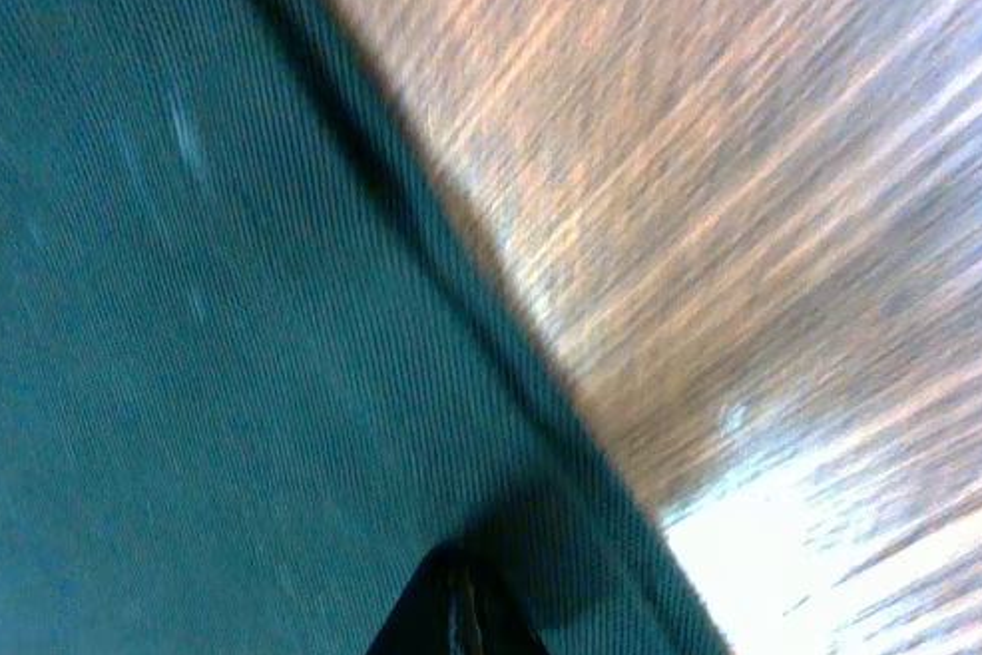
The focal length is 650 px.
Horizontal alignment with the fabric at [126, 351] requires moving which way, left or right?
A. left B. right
A. left
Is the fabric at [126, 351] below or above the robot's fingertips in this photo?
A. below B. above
B. above
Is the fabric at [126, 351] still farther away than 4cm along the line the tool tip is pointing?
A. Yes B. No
B. No
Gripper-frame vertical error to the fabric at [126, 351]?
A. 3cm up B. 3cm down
A. 3cm up
